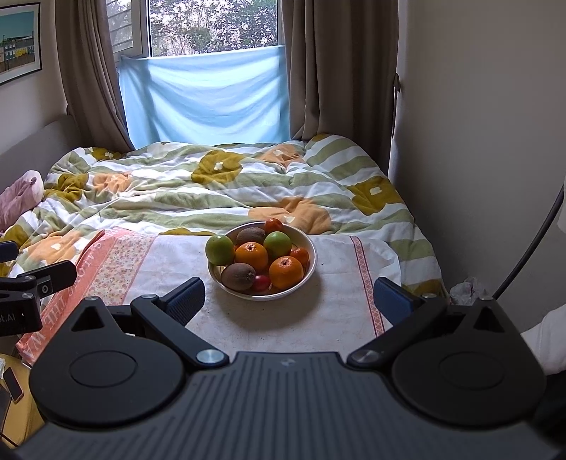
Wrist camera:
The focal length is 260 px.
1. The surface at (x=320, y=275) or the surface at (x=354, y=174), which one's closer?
surface at (x=320, y=275)
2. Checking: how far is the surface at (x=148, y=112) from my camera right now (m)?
1.534
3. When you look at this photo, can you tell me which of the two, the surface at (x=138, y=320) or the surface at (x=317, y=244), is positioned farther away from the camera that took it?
surface at (x=317, y=244)
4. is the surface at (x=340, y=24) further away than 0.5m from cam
yes
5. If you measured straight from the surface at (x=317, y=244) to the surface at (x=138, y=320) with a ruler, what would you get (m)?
0.484
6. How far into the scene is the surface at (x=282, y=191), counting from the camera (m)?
1.016
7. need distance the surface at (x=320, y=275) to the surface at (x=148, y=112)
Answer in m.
1.684
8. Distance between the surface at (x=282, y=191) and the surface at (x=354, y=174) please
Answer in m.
0.354
